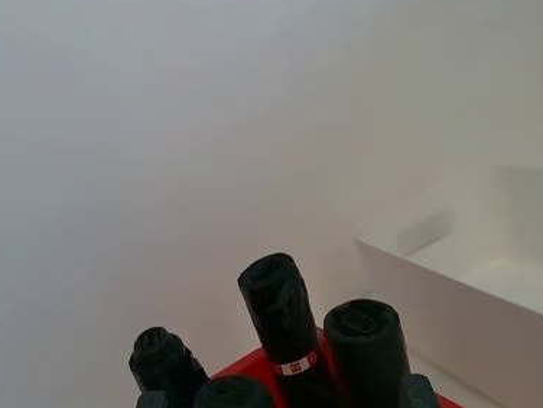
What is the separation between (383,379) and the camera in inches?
12.24

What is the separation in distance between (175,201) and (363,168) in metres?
0.22

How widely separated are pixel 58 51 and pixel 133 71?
0.206 ft

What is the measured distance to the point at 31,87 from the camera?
44.9 centimetres

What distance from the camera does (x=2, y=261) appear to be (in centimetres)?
45.6

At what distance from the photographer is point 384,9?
2.013 feet

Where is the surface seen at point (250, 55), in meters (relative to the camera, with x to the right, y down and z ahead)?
(-0.020, -0.140, 0.542)

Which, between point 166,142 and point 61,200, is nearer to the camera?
point 61,200

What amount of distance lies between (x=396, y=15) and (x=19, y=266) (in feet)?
1.50

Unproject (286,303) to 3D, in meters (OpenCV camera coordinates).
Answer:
(0.010, 0.068, 0.392)

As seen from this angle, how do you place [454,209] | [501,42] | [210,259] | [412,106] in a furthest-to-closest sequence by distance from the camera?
[501,42] → [412,106] → [454,209] → [210,259]

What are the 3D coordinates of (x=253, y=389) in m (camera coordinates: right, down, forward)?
(-0.009, 0.093, 0.284)

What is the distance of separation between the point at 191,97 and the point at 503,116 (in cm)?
43.0

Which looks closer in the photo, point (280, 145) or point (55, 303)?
point (55, 303)

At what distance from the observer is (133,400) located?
21.12 inches

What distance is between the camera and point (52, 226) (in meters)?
0.47

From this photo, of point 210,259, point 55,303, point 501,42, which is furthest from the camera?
point 501,42

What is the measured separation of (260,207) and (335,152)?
10.5cm

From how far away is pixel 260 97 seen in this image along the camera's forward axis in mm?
554

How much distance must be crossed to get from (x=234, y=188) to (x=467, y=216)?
0.838ft

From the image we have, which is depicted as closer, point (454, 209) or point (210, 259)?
point (210, 259)

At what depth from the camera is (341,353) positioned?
0.31 meters

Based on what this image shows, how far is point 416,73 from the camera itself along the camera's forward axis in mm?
650
